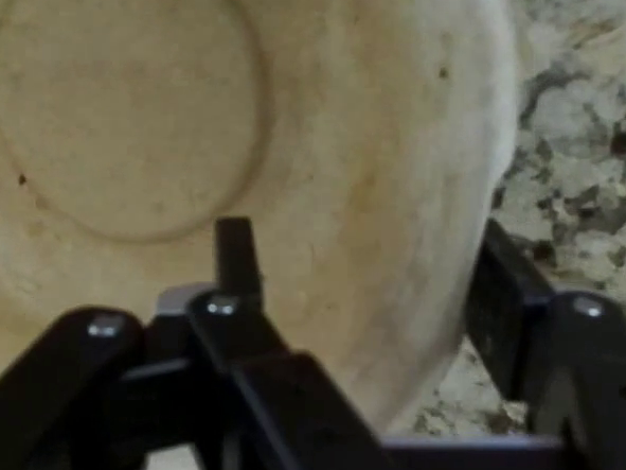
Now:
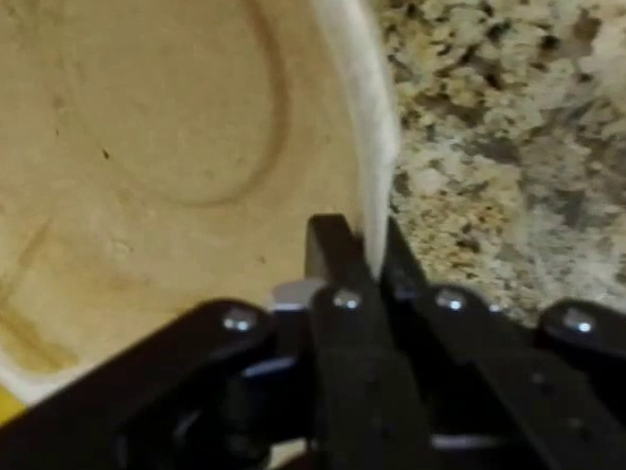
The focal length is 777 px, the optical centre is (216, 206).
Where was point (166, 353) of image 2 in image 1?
on the gripper
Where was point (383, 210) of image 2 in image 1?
moved
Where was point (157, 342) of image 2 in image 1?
on the gripper
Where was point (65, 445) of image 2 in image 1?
on the gripper
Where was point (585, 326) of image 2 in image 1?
on the gripper
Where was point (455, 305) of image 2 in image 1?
on the gripper
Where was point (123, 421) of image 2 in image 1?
on the gripper
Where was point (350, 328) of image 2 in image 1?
on the gripper
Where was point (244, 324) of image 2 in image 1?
on the gripper
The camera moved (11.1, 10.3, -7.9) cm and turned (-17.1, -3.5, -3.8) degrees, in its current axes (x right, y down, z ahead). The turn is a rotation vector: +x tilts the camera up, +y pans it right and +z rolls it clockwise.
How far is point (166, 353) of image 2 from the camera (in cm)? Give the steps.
In image 1: it moves with the camera, so can't triangulate
Depth ~ 11.2 cm
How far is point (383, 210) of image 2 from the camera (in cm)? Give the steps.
In image 1: it moved, so can't triangulate
Depth ~ 15.0 cm
